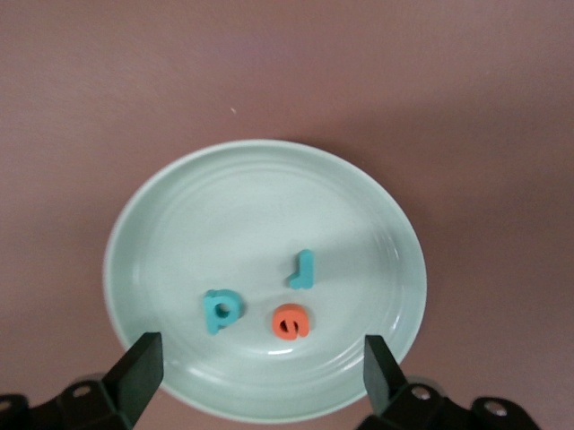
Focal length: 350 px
Quick sanity check: pixel x=301, y=75 more than 8.2 cm out from the camera?
[a] No
[b] Yes
Answer: [b] Yes
Quick sanity check: pixel x=541, y=184 more than 30 cm out from the camera?
[a] Yes
[b] No
Answer: [b] No
Quick sanity check: pixel x=308, y=76 more than 49 cm out from the camera?
[a] No
[b] Yes
Answer: [a] No
Quick sanity check: pixel x=327, y=398 more than 12 cm out from the camera?
[a] No
[b] Yes
Answer: [b] Yes
